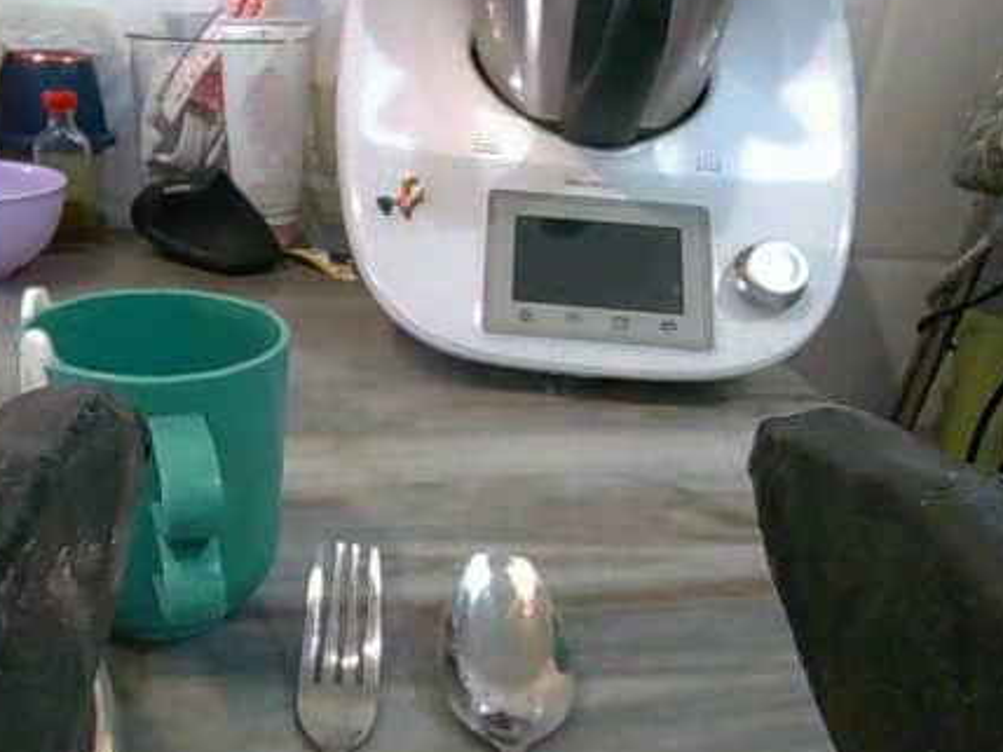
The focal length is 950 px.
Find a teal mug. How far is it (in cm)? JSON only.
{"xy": [193, 387], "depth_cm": 24.8}
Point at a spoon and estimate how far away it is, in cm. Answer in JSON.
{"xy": [509, 680], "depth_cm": 26.7}
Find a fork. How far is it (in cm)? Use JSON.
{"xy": [343, 603], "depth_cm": 30.6}
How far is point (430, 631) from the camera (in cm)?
30.3
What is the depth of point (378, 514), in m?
0.371
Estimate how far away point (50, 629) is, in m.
0.073
